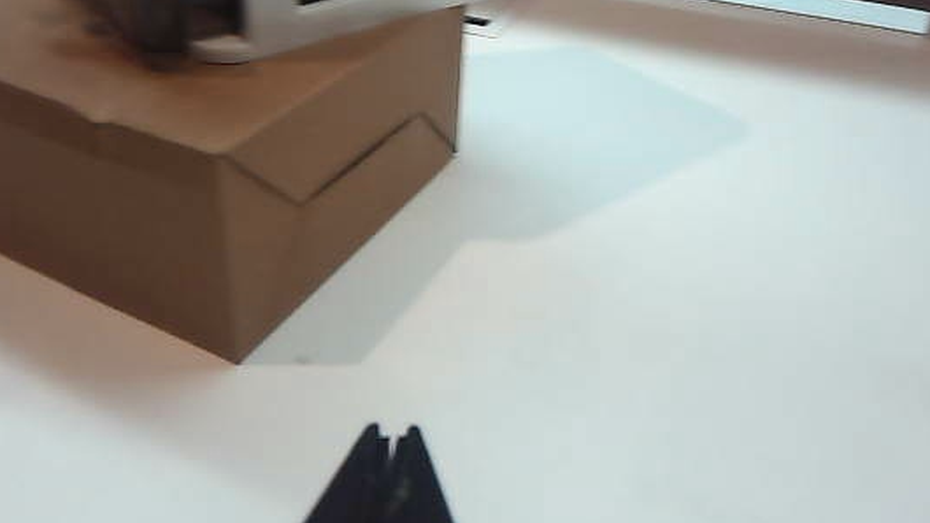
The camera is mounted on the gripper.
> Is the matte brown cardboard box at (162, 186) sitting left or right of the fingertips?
Left
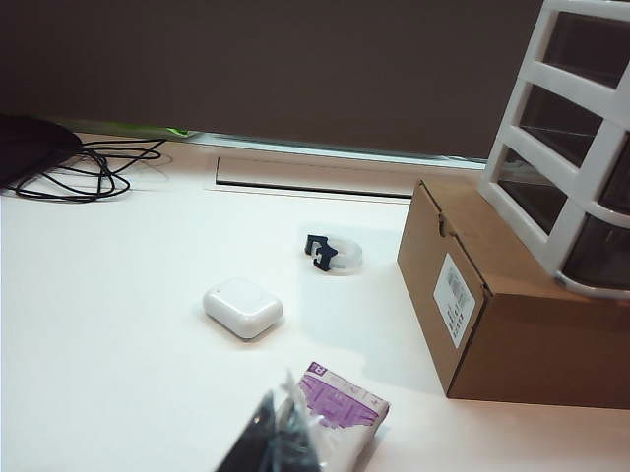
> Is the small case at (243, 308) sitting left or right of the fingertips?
Left
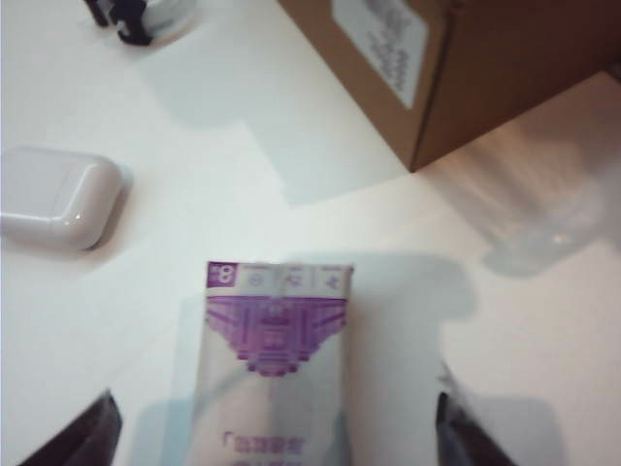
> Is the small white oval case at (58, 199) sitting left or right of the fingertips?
Left
